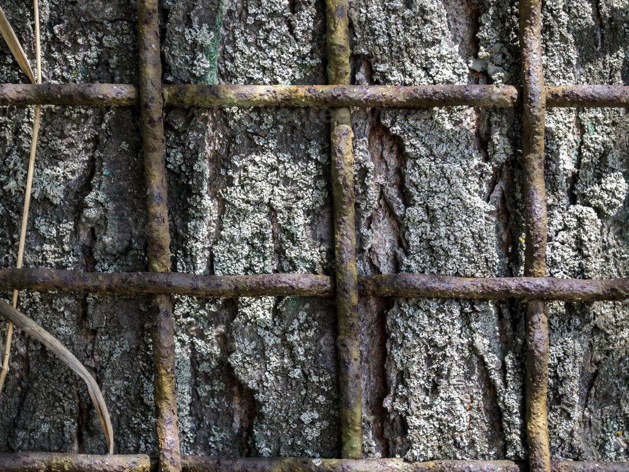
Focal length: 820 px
Please give distance of the horizontal metal bar located at (x=341, y=96) from pixel (x=302, y=289). Answer in cm. Answer in JSON. -> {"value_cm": 5.4}
Give me the range from the camera to the corroded steel rod located at (x=352, y=468). Answer in cm. Answer in JSON. -> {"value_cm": 22.7}
Tell me how far into the scene the dry grass blade located at (x=62, y=357) sits, measured from the camera. Answer in cm. Answer in JSON. -> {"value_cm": 23.1}
Looking at this photo, what's the depth of the horizontal metal bar located at (x=341, y=96) in cm? Answer in JSON. -> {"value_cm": 22.5}
